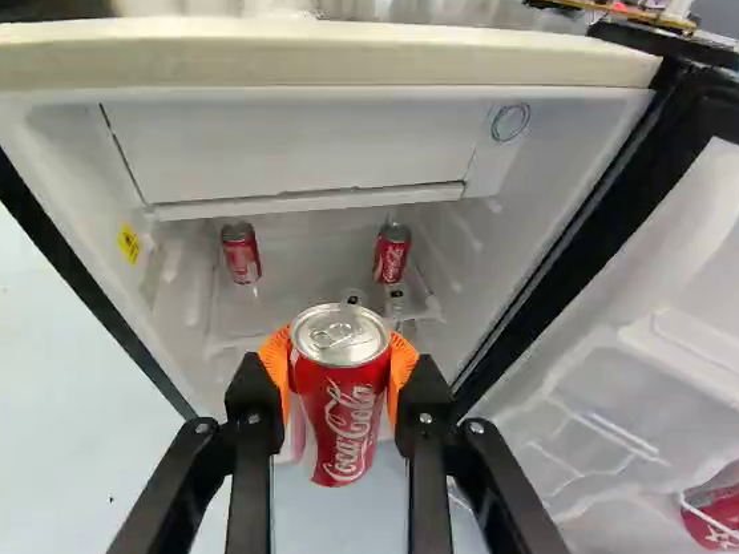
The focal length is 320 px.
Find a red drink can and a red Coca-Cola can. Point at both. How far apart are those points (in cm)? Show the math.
Red drink can: at (239, 245), depth: about 51.2 cm
Red Coca-Cola can: at (339, 340), depth: about 15.3 cm
Offset in the image plane: about 18.8 cm
Depth offset = 51.2 - 15.3 = 35.9 cm
Total distance = sqrt(offset in the image plane^2 + depth offset^2) = sqrt(18.8^2 + 35.9^2) = 40.5 cm
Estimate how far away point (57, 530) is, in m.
0.606
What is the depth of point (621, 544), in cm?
42.3
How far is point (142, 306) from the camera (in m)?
0.298
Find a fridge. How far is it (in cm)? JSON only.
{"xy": [566, 174], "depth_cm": 29.2}
